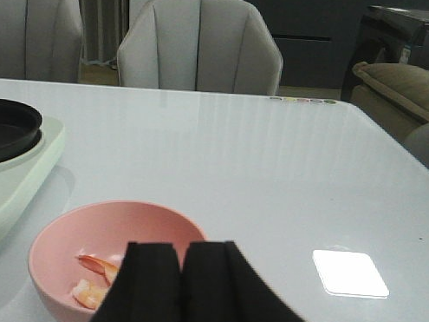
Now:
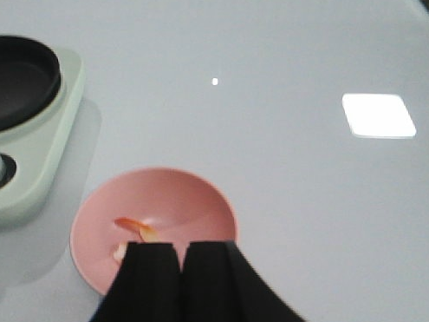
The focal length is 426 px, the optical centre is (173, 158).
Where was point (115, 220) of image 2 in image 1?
[78, 257]
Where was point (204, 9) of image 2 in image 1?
[181, 113]
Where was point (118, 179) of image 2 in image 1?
[89, 209]
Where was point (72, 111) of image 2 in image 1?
[48, 163]
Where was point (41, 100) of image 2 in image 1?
[19, 145]
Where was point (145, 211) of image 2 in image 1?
[113, 250]
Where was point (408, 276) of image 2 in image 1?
out of view
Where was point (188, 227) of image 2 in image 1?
hidden
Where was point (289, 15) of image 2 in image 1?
[258, 122]
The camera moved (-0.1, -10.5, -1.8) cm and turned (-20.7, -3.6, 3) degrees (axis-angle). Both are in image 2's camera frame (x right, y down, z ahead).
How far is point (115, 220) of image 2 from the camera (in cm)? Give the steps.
Match in image 1: (78, 257)
Lens distortion: small
Corrected for the turn = (78, 257) rotated by (20.7, 3.6, -3) degrees = (109, 105)
Parallax in y = 105 - 220 = -115 px
Pixels from centre = 105 - 158 = -53 px
Depth = (focal length · move down - pixels from centre · move ahead) / parallax = (426 · (-10.5) - (-53) · (-1.8)) / (-115) = (-4473 - 95.4) / (-115) = -4568.4 / (-115) = 39.7 cm
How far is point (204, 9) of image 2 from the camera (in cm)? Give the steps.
Match in image 1: (181, 113)
Lens distortion: small
Corrected for the turn = (181, 113) rotated by (20.7, 3.6, -3) degrees = (204, -58)
Parallax in y = -58 - 9 = -67 px
Pixels from centre = -58 - 158 = -216 px
Depth = (focal length · move down - pixels from centre · move ahead) / parallax = (426 · (-10.5) - (-216) · (-1.8)) / (-67) = (-4473 - 388.8) / (-67) = -4861.8 / (-67) = 72.6 cm
